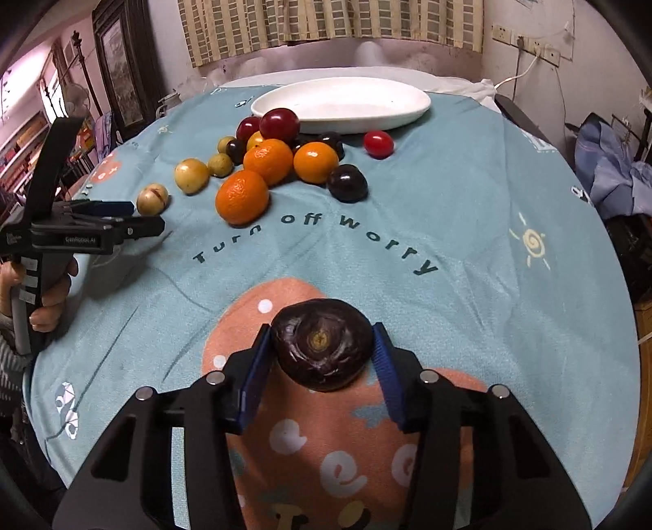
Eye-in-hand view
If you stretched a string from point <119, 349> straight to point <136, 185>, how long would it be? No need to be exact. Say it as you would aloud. Twenty-seven centimetres
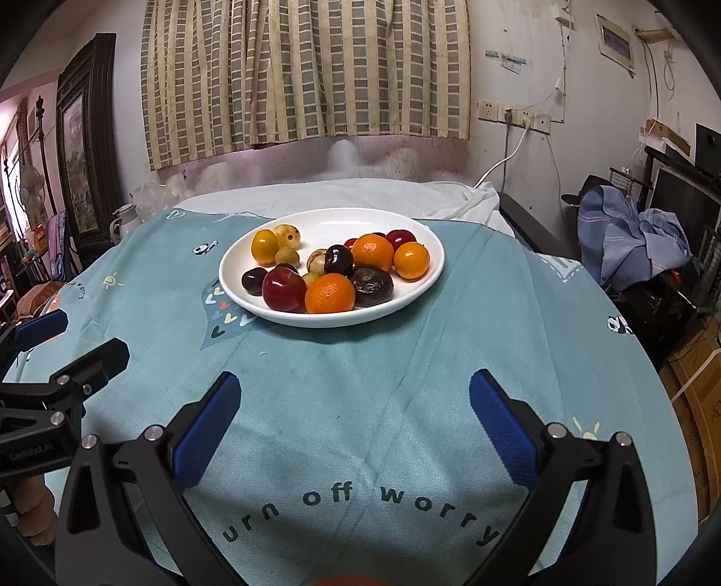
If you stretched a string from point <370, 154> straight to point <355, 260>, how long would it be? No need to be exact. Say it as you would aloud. Ninety centimetres
